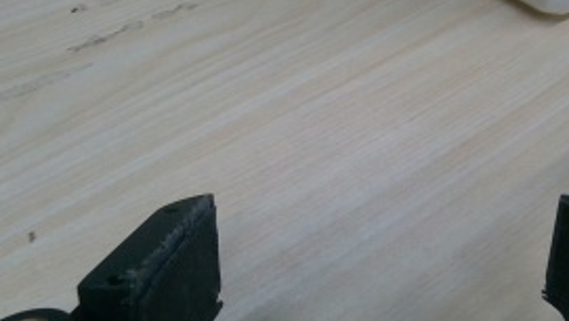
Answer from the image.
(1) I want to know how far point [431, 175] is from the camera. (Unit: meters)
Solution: It's roughly 0.140 m from the lens.
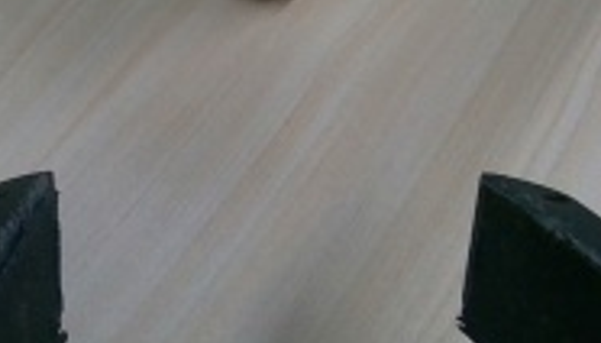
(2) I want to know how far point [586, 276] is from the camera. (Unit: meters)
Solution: It's roughly 0.083 m from the lens.
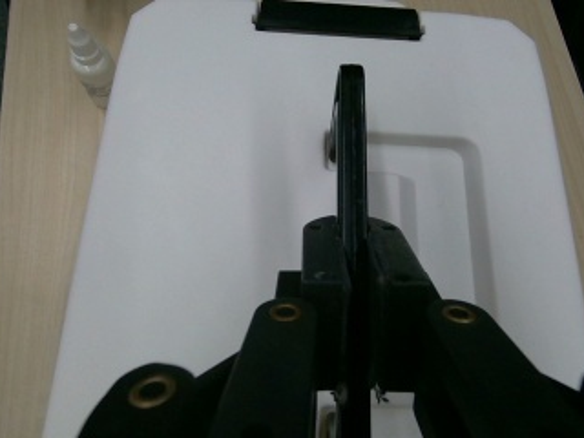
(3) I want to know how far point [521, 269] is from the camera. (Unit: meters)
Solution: It's roughly 0.132 m from the lens.
